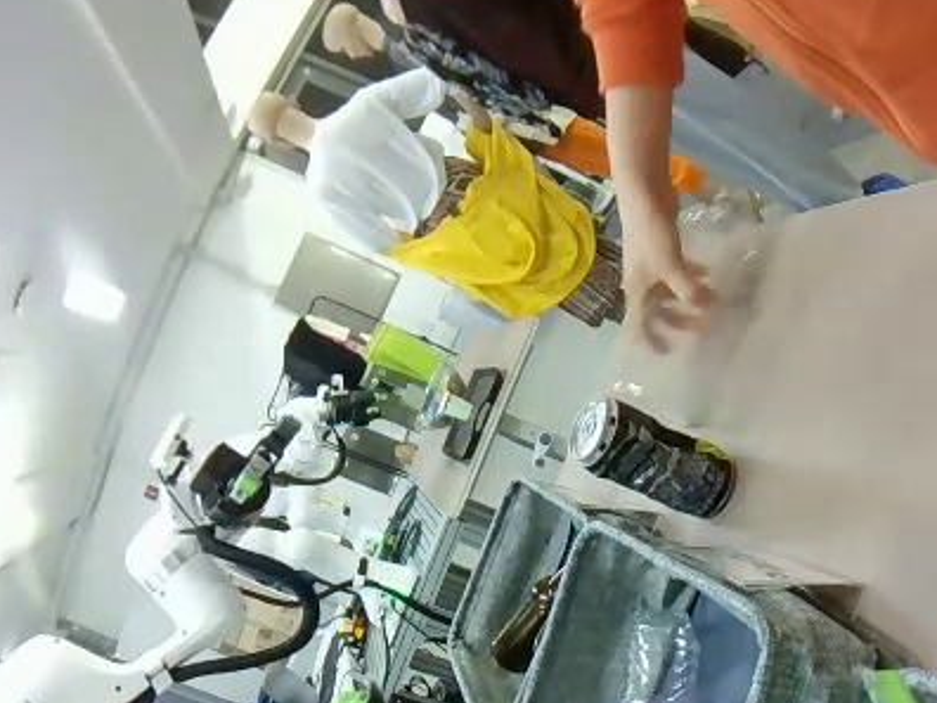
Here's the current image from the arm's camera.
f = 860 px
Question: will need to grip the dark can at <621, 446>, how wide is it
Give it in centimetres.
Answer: 5.4 cm.

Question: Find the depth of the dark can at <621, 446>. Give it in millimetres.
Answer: 638 mm.

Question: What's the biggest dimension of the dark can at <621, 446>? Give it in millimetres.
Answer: 136 mm.

